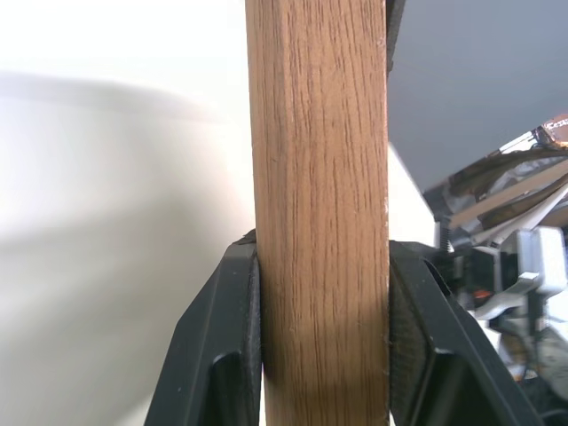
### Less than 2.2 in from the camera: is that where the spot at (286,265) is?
No.

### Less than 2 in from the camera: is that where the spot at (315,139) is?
No.

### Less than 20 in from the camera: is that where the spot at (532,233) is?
Yes.

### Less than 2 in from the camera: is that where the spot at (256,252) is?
No.

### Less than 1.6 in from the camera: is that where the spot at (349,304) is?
No.

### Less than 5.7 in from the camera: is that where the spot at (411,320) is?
Yes.

